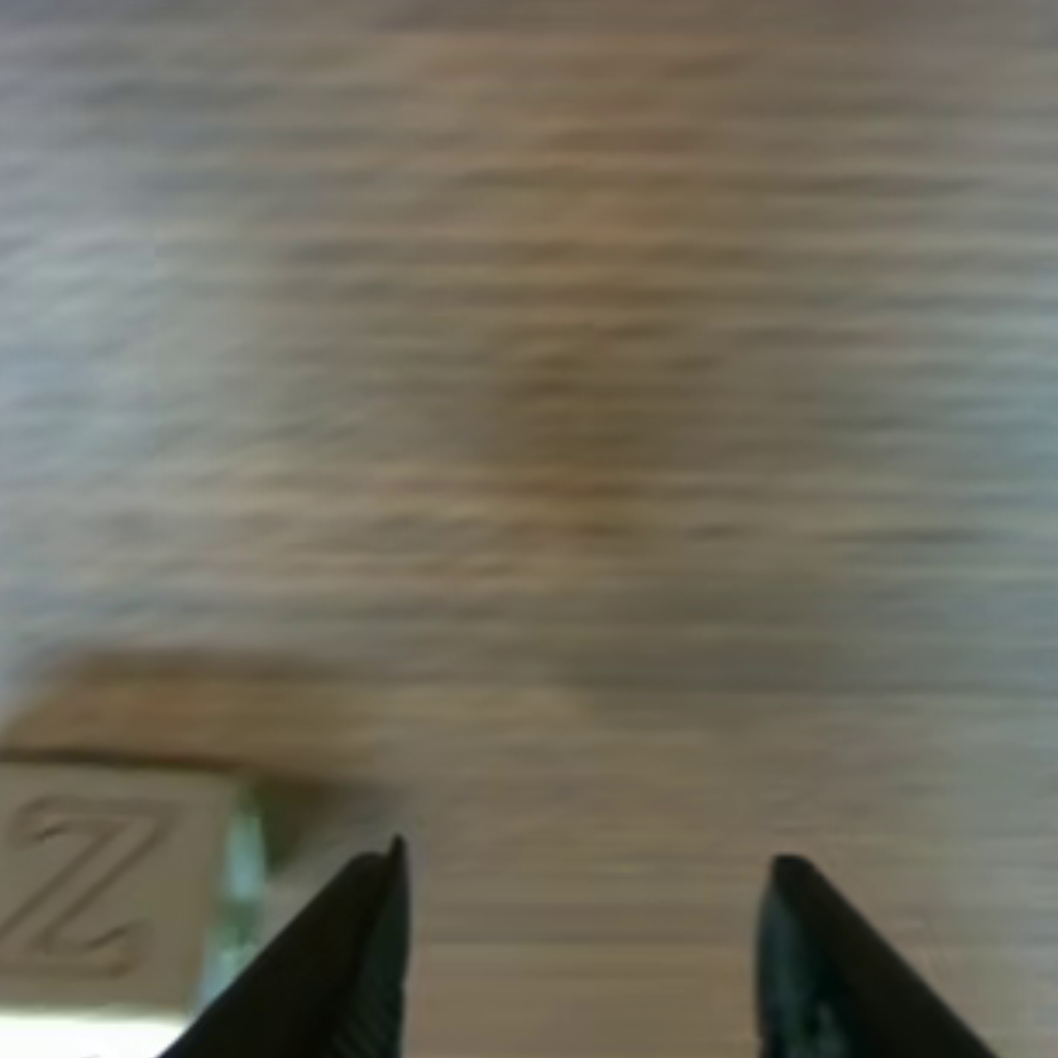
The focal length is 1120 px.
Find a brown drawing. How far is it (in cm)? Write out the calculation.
Pixel: (39, 942)
Edges: (54, 973), (94, 803)
Size in the image = sqrt((94 - 54)^2 + (973 - 803)^2) = 175 px
Physical size: about 1.8 cm
Depth = focal length * physical size / size in the image = 1120 * 1.8 / 175 = 11.5 cm
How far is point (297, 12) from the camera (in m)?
0.07
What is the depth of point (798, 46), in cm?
7.1
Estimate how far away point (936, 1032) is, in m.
0.06
